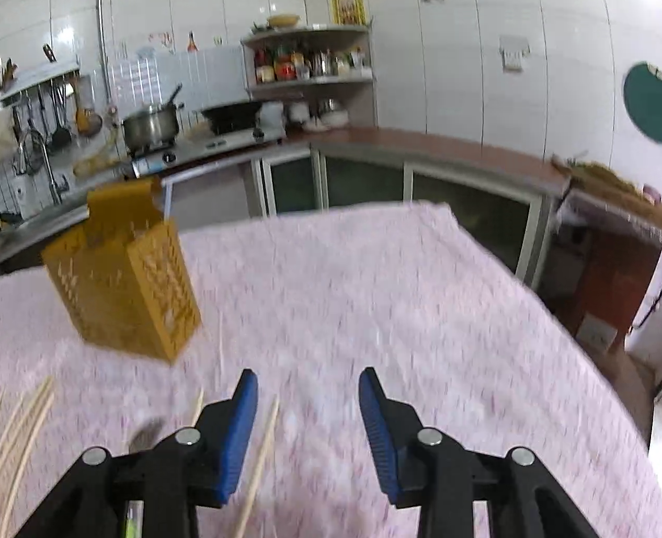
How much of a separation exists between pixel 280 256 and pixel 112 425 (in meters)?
0.320

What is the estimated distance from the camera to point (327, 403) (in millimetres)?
249

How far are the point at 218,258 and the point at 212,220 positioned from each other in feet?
3.011

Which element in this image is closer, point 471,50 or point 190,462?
point 190,462

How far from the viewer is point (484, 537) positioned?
13.5 centimetres

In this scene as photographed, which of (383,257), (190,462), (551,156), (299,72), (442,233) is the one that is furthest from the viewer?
(299,72)

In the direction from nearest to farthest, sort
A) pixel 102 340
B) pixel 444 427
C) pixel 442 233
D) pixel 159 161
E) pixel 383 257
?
pixel 444 427
pixel 102 340
pixel 383 257
pixel 442 233
pixel 159 161

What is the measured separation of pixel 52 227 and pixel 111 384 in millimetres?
914

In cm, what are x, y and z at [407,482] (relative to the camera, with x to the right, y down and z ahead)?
(1.9, 5.0, 6.2)

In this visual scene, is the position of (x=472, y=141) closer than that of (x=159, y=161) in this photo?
No

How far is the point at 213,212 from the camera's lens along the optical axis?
129.9cm

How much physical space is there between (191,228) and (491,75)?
1557 mm

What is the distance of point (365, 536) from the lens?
15.0 cm

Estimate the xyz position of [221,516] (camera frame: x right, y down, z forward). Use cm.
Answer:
(-7.2, 16.8, 16.2)

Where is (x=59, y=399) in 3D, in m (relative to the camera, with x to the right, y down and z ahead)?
(-0.291, 0.136, 0.232)

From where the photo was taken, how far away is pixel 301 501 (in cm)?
17.5

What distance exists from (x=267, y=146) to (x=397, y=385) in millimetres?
1305

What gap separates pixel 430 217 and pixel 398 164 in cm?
68.9

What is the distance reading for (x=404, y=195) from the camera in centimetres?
121.0

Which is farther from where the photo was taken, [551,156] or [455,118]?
[455,118]

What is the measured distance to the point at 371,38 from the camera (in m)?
1.538

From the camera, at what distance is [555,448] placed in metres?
0.181

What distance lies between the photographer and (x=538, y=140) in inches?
46.56
